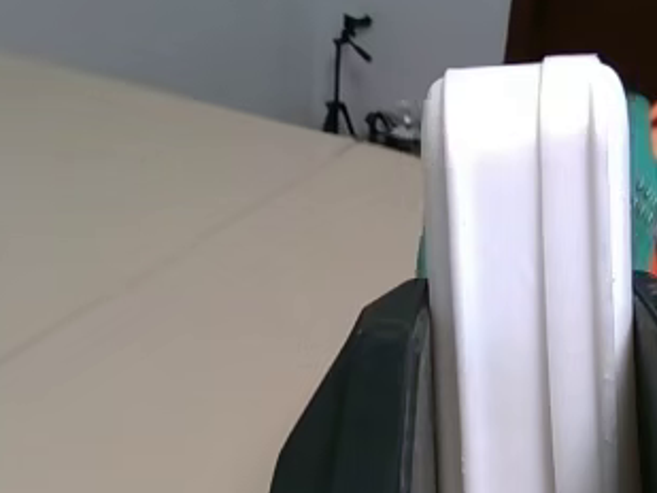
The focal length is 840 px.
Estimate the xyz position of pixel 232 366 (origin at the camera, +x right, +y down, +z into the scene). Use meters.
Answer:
(-0.060, 0.079, 0.564)

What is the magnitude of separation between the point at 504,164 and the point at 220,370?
0.470m

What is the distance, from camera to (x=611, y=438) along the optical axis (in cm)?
10.5

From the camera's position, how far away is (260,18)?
234.7 centimetres

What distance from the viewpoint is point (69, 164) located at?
2.722 ft

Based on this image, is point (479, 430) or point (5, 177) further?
point (5, 177)

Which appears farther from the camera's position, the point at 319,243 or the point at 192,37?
the point at 192,37

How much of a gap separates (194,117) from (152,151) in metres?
0.117

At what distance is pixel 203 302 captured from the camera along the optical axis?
630mm

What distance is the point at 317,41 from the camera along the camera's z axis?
263.9 cm

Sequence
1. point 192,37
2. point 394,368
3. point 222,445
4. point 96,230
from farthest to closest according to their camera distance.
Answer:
point 192,37 > point 96,230 > point 222,445 > point 394,368

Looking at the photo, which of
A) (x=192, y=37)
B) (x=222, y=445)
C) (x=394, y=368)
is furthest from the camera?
(x=192, y=37)

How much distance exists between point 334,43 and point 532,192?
260.5 cm

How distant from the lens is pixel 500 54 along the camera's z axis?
7.887 feet

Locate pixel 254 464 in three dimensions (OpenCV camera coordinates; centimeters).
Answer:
(-4.0, 12.3, 48.4)

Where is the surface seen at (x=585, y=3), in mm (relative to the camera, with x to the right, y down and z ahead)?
(700, -665, 2231)

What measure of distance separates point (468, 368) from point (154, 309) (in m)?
0.530

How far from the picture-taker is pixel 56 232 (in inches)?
27.90

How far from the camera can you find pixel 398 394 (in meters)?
0.097

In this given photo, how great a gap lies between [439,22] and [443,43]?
6.2cm

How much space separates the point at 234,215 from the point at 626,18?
1.782 m

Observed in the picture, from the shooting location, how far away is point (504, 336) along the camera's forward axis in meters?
0.109
